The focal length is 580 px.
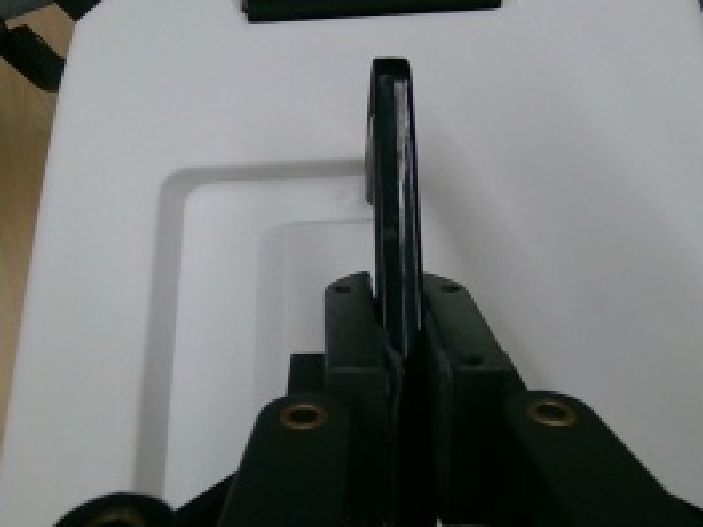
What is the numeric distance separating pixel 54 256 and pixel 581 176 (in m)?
0.135

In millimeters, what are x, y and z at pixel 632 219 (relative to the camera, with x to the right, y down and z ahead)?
(66, -10, 138)

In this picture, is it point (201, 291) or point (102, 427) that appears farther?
point (201, 291)

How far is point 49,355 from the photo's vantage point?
5.32 inches

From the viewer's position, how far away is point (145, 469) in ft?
0.402

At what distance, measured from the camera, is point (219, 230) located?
157 millimetres

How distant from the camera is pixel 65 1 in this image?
0.321 m

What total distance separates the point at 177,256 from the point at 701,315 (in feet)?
0.411

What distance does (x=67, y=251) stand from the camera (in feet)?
0.486

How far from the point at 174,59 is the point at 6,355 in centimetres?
27.5

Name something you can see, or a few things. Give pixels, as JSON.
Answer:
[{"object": "black handle", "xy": [390, 161]}]

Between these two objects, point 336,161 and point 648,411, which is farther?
point 336,161

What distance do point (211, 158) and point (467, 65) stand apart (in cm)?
7.5

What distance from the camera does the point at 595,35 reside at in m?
0.163

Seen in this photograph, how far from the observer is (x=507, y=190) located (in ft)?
0.477

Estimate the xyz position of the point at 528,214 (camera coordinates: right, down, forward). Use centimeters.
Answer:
(4.3, -1.2, 14.2)

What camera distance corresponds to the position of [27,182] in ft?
1.324
